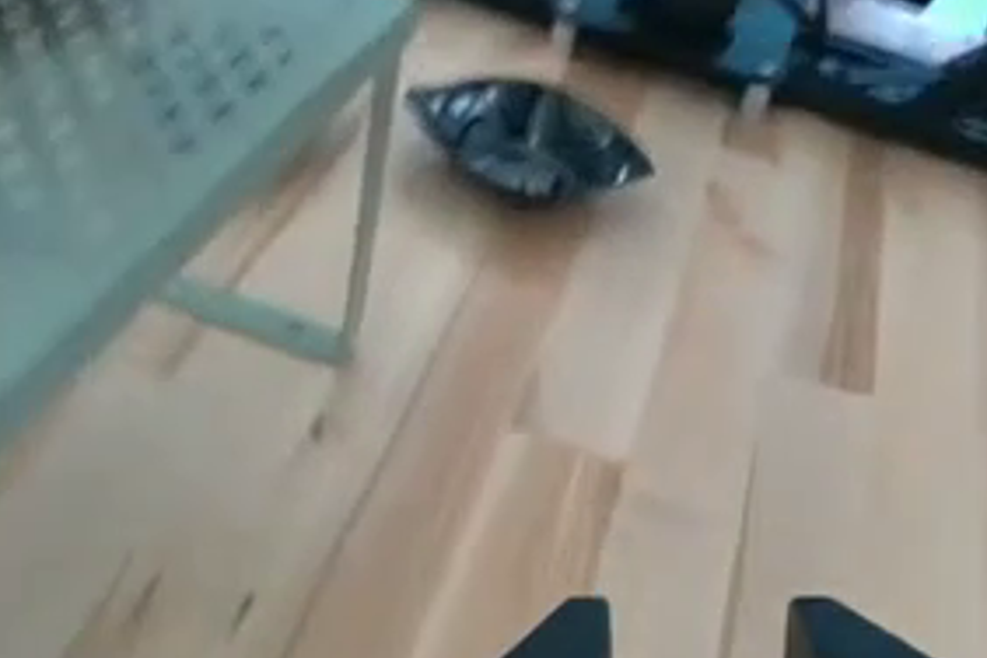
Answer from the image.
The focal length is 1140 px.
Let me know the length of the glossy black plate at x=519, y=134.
9.8 cm
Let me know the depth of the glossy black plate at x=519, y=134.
49.6 cm
